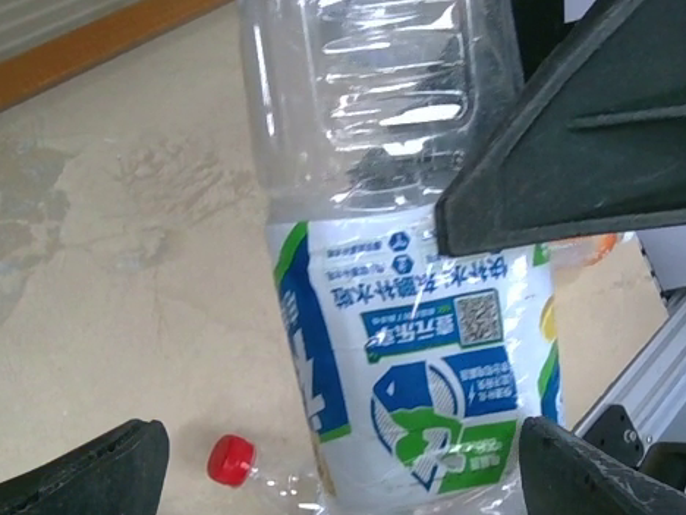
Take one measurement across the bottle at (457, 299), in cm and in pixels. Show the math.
True size ≈ 6.2 cm
Edges: (286, 326), (551, 285)
Apparent size = √((551 − 286)² + (326 − 285)²) = 268 px
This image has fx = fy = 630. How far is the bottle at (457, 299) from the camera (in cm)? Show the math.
Distance from the camera = focal length × true size ÷ apparent size = 630 × 6.2 ÷ 268 = 14.6 cm
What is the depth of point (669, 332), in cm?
73.0
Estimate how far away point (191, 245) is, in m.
0.444
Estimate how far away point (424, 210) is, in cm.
13.5
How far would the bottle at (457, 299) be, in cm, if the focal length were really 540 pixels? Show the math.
Distance from the camera = focal length × true size ÷ apparent size = 540 × 6.2 ÷ 268 = 12.5 cm
